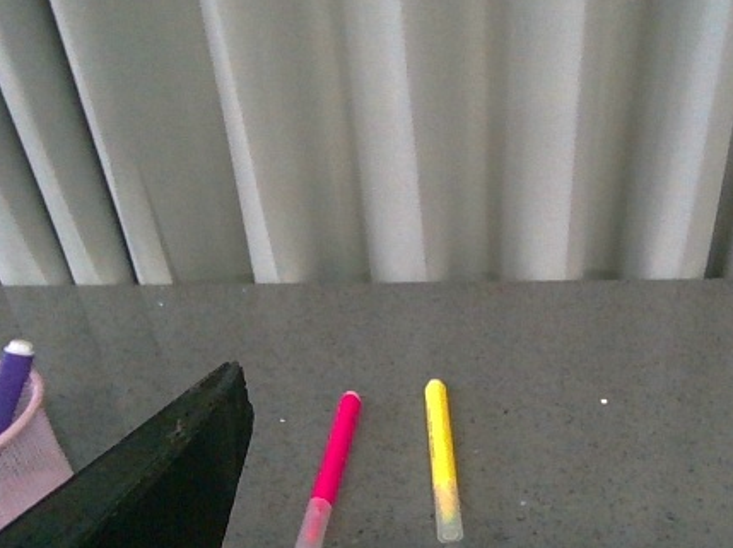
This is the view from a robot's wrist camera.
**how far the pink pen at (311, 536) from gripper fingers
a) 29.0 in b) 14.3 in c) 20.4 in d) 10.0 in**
b

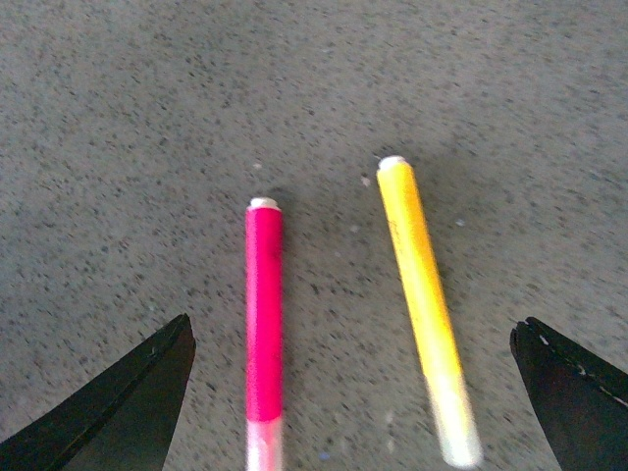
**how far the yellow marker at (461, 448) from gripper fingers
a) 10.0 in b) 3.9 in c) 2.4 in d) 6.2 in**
b

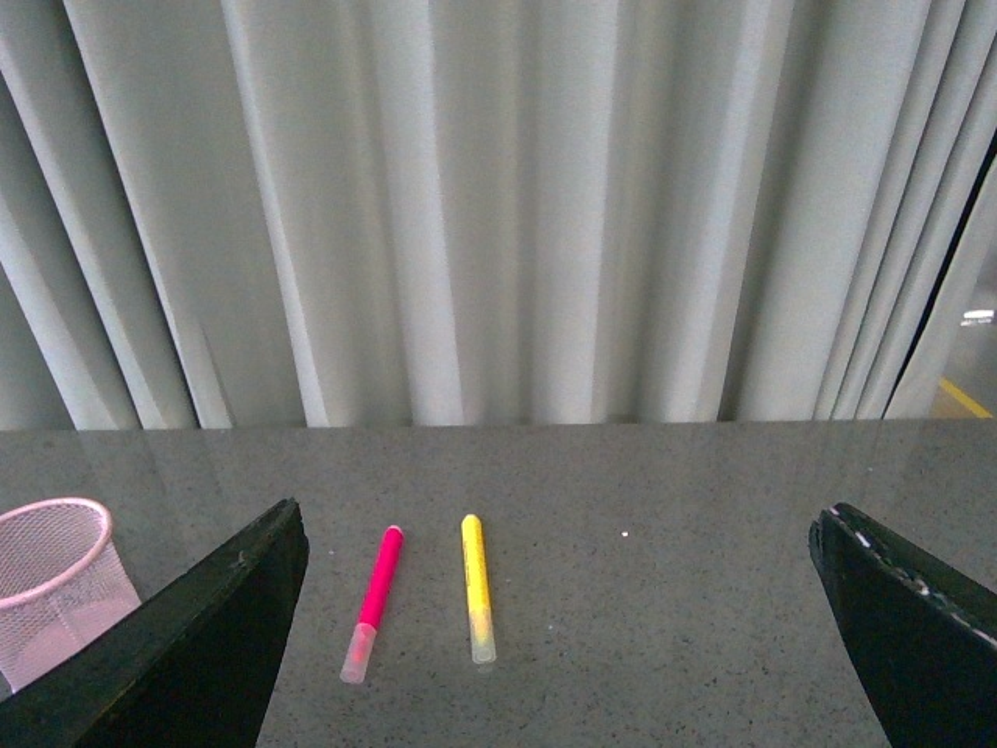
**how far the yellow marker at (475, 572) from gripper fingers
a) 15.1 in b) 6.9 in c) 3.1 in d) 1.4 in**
a

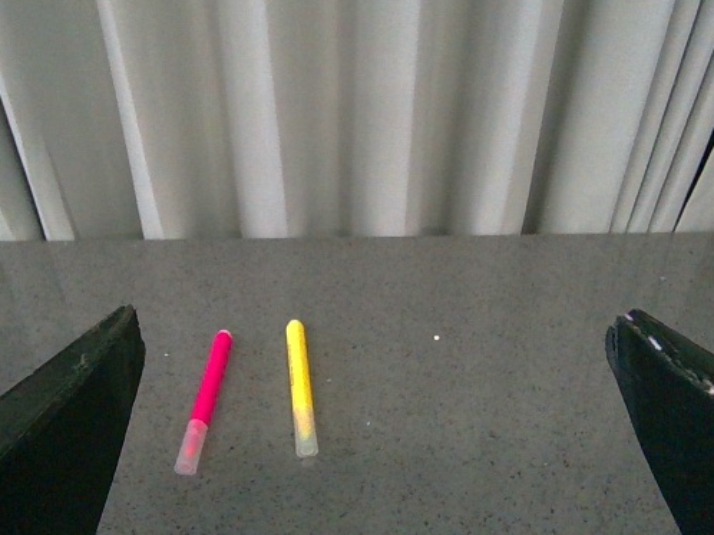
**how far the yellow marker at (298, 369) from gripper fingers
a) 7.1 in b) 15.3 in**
b

